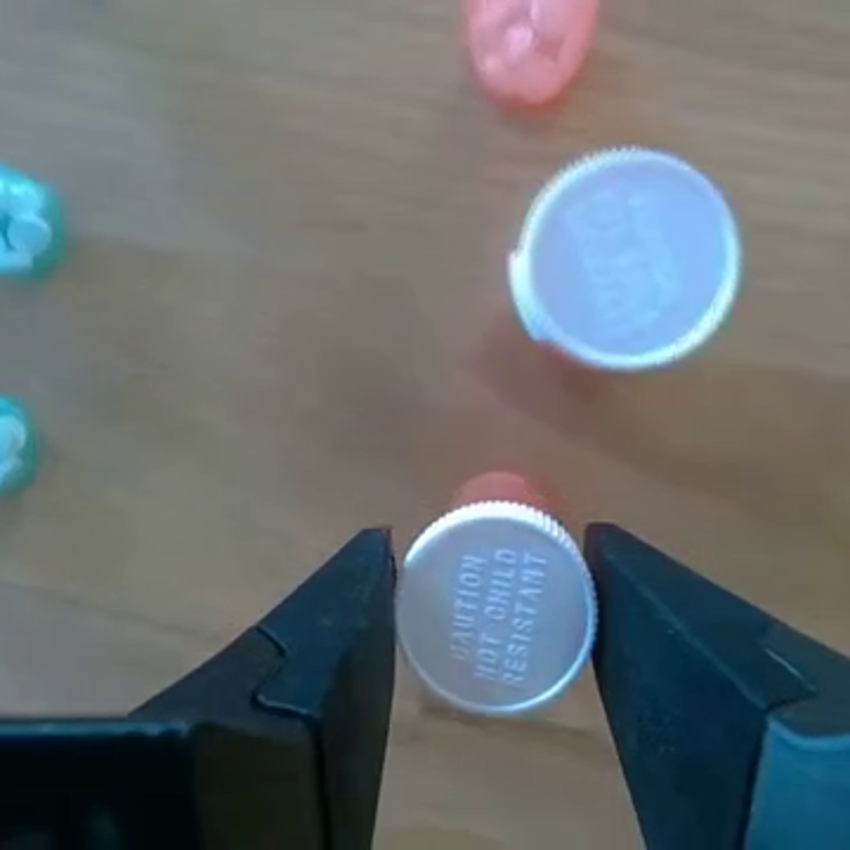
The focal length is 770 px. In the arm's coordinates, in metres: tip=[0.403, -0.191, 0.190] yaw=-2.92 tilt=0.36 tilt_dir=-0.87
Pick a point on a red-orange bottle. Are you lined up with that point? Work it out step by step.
Red-orange bottle: pixel (499, 619)
Spot straight below the gripper: (501, 555)
Gap right in the picture ≈ 0.001 m
Gap up in the picture ≈ -0.005 m
Picture right, in the arm's axes = (cos(yaw), sin(yaw)) = (cos(-2.92), sin(-2.92)) = (-0.976, -0.220)
Picture up, in the arm's axes = (-sin(yaw), cos(yaw)) = (0.220, -0.976)
Move = gap right × picture right + gap up × picture up = 0.001 × (-0.976, -0.220) + (-0.005) × (0.220, -0.976) = (-0.002, 0.005) m
New position = tip + move = (0.403, -0.191) + (-0.002, 0.005) = (0.401, -0.186) m
Distance to move = √((-0.002)² + 0.005²) = 0.005 m
Lined up (within 0.02 m)? 0.005 < 0.02, so yes
